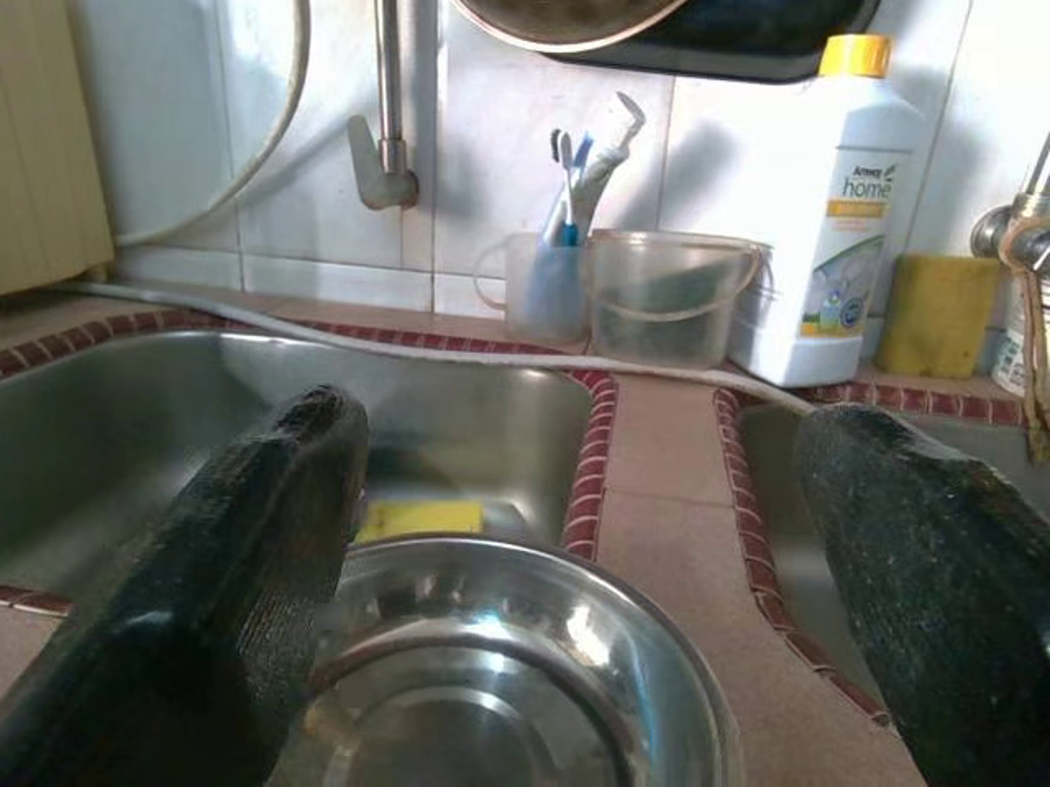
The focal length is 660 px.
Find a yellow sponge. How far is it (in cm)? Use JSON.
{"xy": [388, 520], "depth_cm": 52.1}
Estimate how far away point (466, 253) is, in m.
0.587
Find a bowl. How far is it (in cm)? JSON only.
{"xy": [483, 659], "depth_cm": 21.4}
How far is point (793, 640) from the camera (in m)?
0.237
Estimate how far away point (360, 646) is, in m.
0.211
